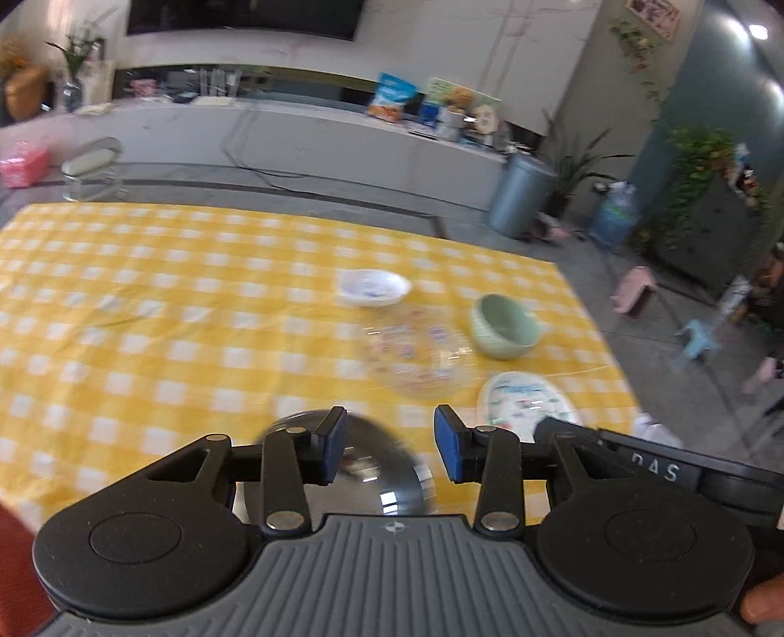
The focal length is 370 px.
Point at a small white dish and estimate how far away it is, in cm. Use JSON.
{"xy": [363, 288], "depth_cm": 50.2}
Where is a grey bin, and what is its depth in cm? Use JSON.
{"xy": [526, 184], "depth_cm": 156.1}
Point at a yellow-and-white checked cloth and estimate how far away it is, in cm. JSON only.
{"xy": [153, 328], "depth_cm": 36.1}
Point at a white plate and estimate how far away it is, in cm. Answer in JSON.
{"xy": [515, 399], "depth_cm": 42.9}
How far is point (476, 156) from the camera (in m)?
1.65
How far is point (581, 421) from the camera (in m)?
0.44
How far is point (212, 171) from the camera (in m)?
1.47
